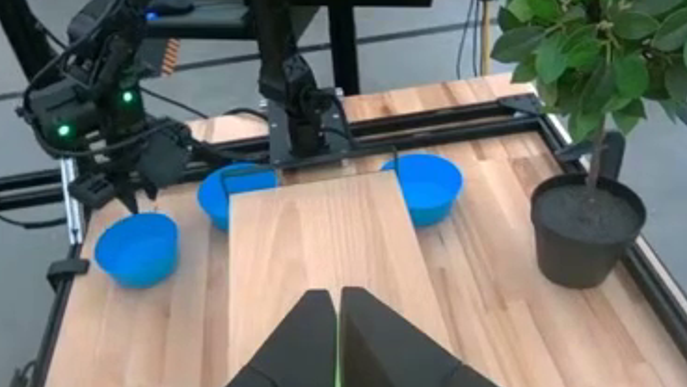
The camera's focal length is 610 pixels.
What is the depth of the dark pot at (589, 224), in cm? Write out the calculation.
True size ≈ 11.3 cm
Edge pixels: (588, 190), (588, 287)
Size in the image = 287 - 190 = 97 px
Depth = focal length · true size / size in the image = 610 · 11.3 / 97 = 71.1 cm
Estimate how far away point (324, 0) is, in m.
1.17
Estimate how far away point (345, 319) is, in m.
0.09
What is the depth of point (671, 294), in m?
0.68
